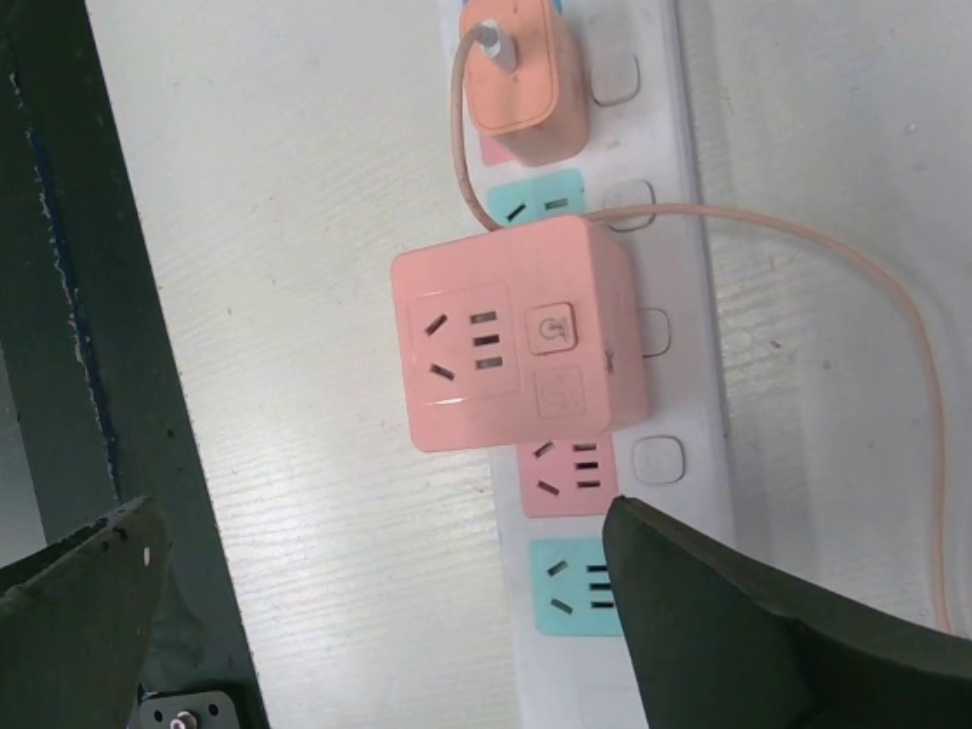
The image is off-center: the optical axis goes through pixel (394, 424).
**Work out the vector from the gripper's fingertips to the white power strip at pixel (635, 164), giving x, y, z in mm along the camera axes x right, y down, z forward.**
[78, -100, 88]

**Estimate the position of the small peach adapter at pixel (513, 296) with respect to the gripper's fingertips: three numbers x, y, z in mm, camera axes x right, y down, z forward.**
[33, -52, 51]

